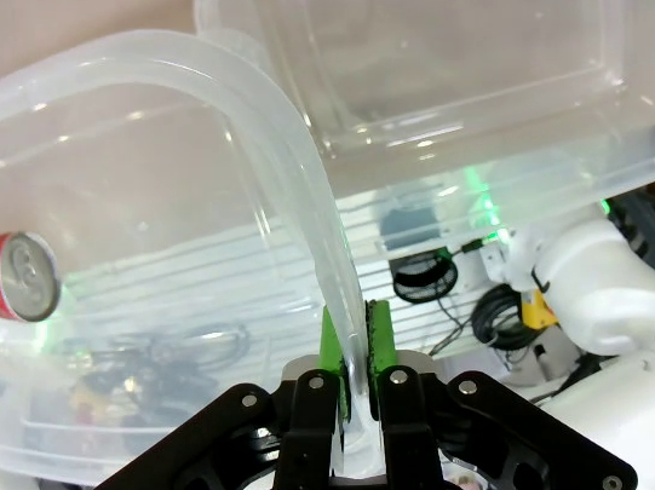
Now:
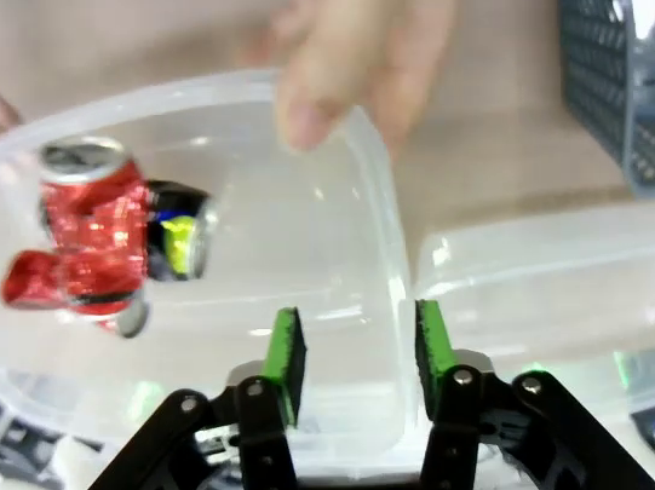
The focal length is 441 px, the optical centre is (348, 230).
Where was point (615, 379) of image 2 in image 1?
[586, 160]
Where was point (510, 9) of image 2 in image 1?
out of view
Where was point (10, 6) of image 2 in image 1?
out of view
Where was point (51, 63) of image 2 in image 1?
out of view
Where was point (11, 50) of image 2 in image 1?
out of view
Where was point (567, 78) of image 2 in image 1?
out of view
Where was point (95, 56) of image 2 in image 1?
out of view
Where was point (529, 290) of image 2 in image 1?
[428, 38]
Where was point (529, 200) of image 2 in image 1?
out of view
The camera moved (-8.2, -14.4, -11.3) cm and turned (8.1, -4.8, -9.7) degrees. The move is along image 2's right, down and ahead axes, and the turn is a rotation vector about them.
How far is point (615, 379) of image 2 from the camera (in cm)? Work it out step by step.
Same point in image 1: (586, 160)
Lens distortion: too large to triangulate
Depth by eye: about 40.9 cm
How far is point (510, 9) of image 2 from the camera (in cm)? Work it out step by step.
Same point in image 1: out of view, so can't triangulate
Depth by eye: about 28.8 cm
